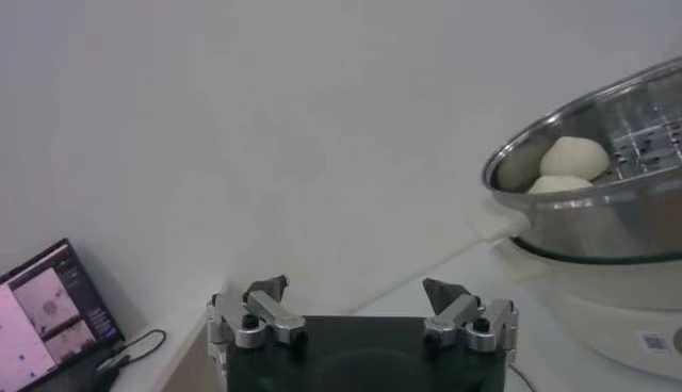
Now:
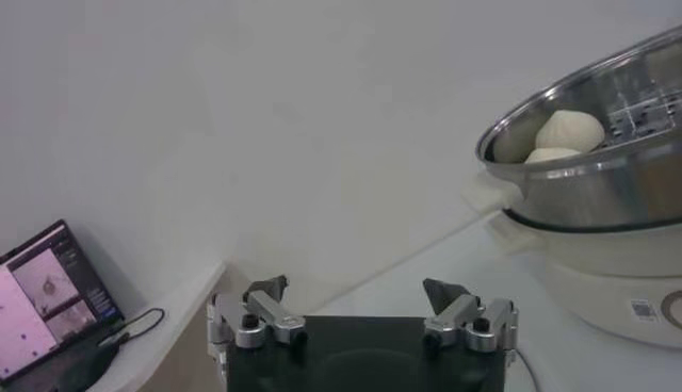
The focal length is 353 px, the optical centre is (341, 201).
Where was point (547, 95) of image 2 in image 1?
[550, 121]
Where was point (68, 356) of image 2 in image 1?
[67, 377]
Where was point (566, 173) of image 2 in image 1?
[573, 204]
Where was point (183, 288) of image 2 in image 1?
[185, 308]
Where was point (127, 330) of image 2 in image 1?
[127, 353]
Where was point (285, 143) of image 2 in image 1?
[289, 164]
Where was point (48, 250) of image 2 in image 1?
[50, 269]
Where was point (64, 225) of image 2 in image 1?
[67, 244]
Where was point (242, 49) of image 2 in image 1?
[248, 72]
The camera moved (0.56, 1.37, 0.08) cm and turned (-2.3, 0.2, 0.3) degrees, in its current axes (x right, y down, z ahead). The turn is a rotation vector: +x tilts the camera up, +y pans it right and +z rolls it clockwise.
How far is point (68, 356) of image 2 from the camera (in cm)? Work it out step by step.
Match in image 1: (67, 377)
Lens distortion: small
Corrected for the turn = (67, 377) rotated by (2.3, -0.2, -0.3) degrees = (71, 361)
Parallax in y = 361 - 356 = 5 px, too small to triangulate
Estimated depth ≈ 77.7 cm
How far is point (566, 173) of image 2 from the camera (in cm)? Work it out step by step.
Match in image 1: (573, 204)
Lens distortion: small
Corrected for the turn = (573, 204) rotated by (2.3, -0.2, -0.3) degrees = (571, 189)
Parallax in y = 189 - 173 = 16 px
Pixels from centre = 189 - 201 = -12 px
Depth = (focal length × move down - pixels from centre × move ahead) / parallax = (353 × 1.37 - (-12) × 0.08) / 16 = (483.61 - (-0.96)) / 16 = 484.57 / 16 = 30.3 cm
